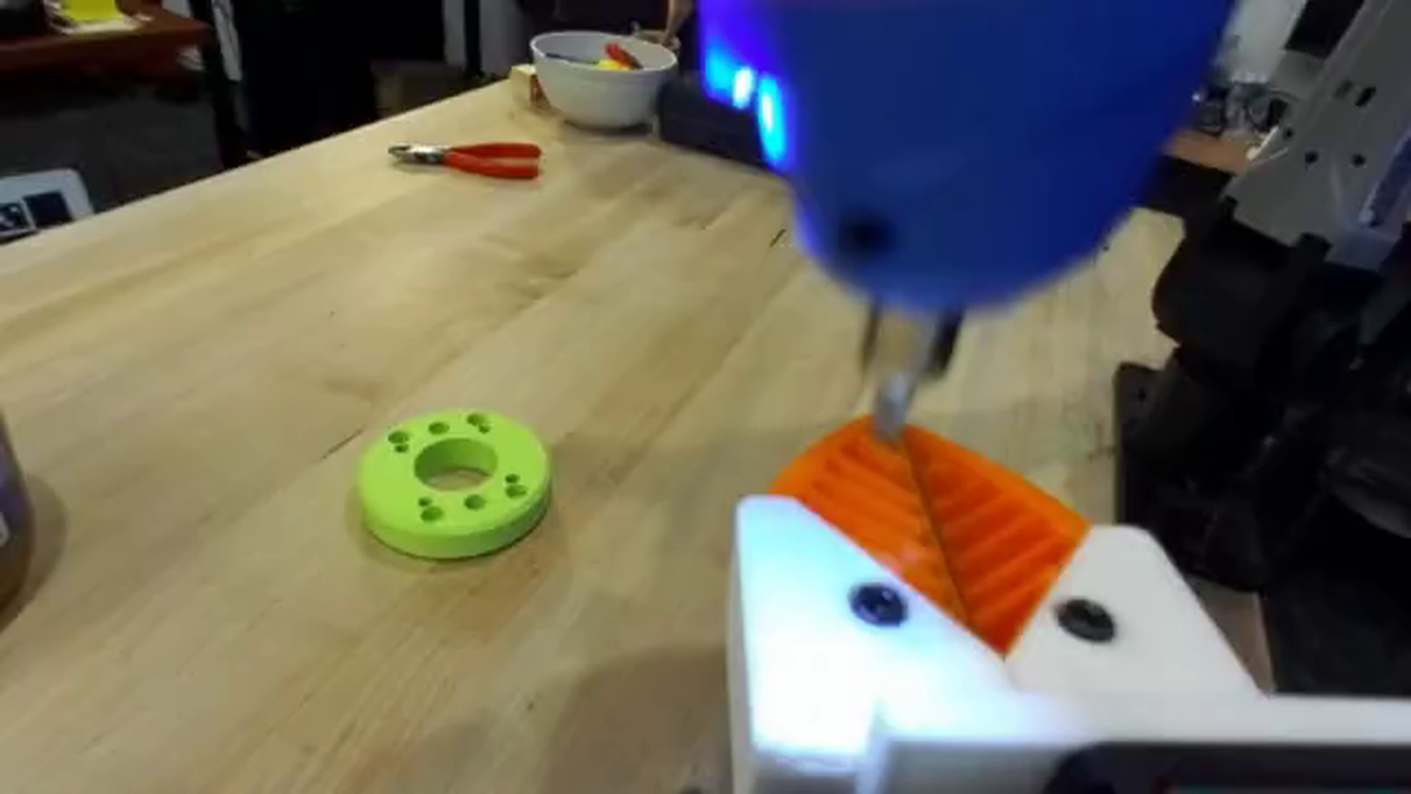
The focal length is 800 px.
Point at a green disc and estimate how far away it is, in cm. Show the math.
Pixel: (453, 475)
Endpoints: (358, 484), (547, 484)
Span in pixels = 547 - 358 = 189 px
Physical span ~ 8.5 cm
Distance = focal length * physical span / span in pixels = 800 * 8.5 / 189 = 36.0 cm
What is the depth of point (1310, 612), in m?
1.26
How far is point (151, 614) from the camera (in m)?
0.32
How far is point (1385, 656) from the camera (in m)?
1.21
